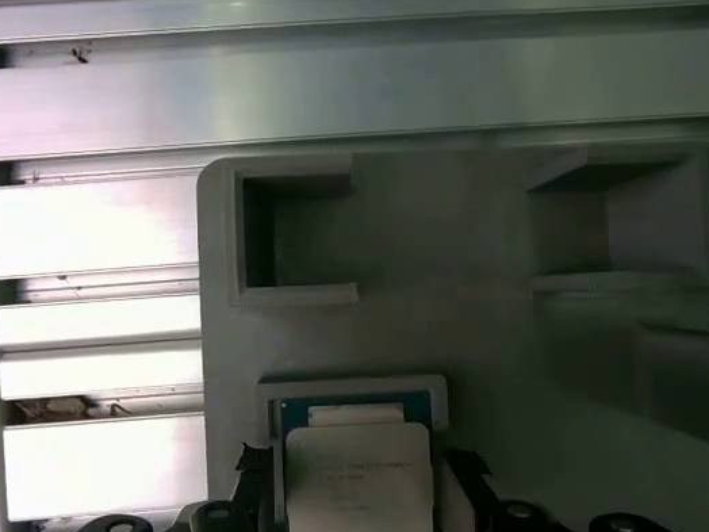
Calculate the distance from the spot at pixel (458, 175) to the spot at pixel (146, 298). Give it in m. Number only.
0.11
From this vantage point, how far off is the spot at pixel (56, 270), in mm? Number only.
172
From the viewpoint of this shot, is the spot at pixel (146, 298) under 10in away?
Yep.
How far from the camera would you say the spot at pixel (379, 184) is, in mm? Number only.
176
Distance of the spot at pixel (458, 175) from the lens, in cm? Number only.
18
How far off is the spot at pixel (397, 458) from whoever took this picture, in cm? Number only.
16
